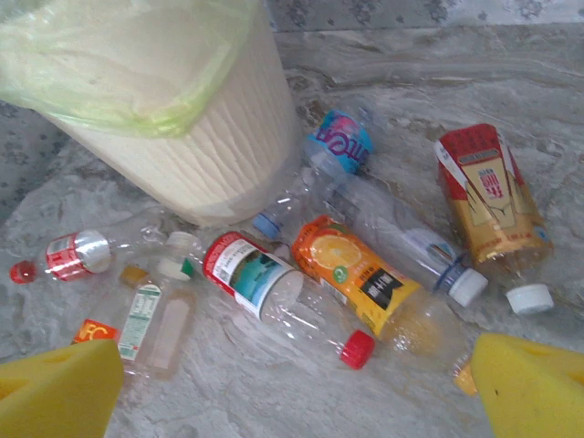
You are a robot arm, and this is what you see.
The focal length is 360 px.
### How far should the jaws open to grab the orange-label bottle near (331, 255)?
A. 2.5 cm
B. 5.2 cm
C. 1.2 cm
B

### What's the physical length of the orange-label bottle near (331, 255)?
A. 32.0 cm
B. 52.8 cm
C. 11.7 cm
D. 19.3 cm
C

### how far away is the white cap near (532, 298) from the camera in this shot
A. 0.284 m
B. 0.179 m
A

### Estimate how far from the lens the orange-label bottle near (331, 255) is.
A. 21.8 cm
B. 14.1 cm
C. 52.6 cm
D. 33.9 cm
D

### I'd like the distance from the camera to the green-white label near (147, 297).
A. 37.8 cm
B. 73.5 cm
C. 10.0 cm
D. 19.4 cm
A

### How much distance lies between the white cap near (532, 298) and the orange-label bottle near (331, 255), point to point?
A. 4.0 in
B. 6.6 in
B

